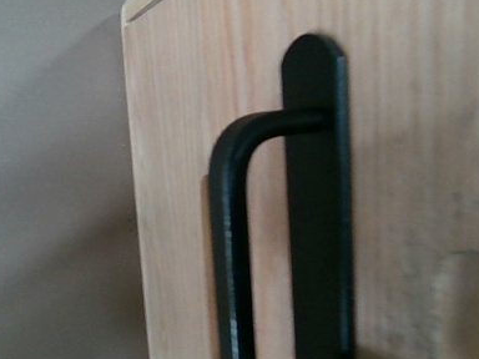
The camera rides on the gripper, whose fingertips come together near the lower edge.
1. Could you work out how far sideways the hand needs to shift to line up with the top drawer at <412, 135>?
That's 2.5 in right.
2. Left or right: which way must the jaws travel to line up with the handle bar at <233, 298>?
Going by the photo, right.
